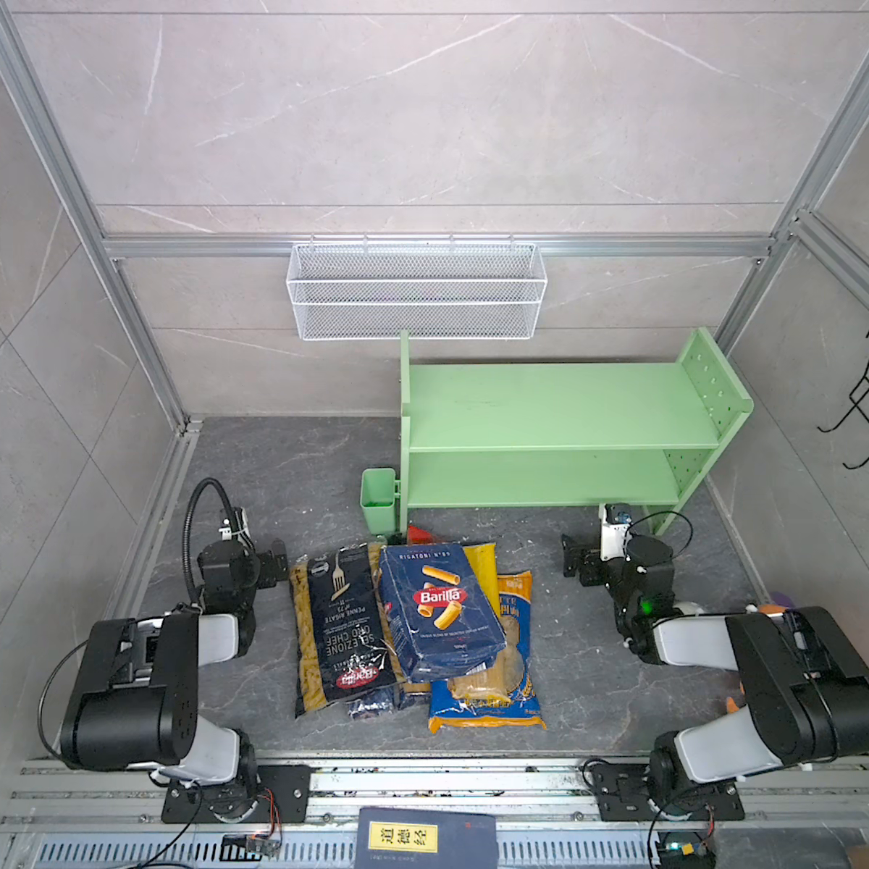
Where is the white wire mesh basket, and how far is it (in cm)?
(505, 300), 89.6 cm
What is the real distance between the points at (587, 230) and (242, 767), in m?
0.984
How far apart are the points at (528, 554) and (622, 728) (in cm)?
32.0
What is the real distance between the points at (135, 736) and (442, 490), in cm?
61.4
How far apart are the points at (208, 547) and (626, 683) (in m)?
0.691
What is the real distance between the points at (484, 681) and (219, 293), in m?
0.846
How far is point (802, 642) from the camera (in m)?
0.520
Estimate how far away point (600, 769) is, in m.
0.764
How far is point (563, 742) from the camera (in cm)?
79.9
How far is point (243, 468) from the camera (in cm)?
113.4
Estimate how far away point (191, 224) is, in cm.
91.9
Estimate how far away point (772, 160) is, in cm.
84.3
